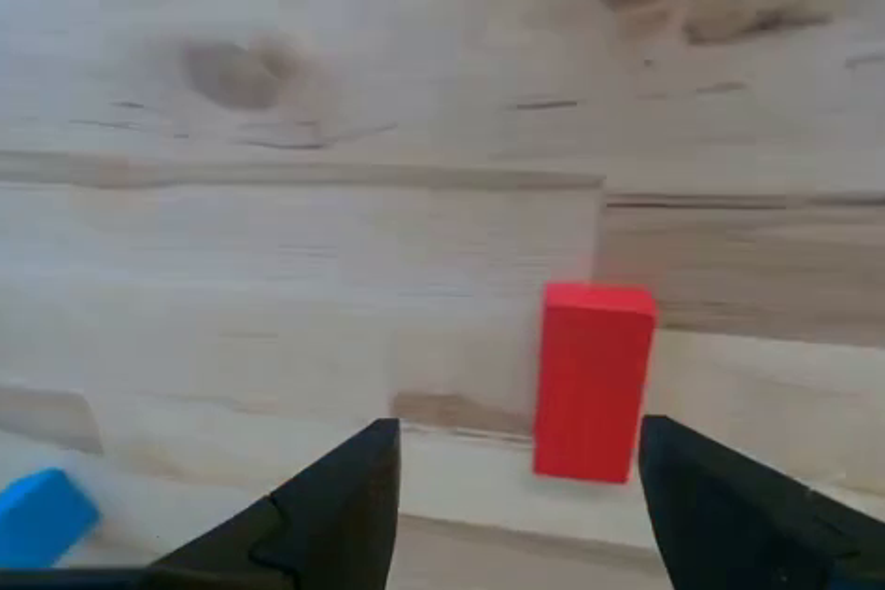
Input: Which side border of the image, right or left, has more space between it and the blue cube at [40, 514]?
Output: right
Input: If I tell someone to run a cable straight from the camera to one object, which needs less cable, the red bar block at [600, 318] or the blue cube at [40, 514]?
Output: the red bar block
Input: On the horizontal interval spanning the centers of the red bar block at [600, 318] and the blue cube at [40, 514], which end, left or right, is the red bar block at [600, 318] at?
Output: right
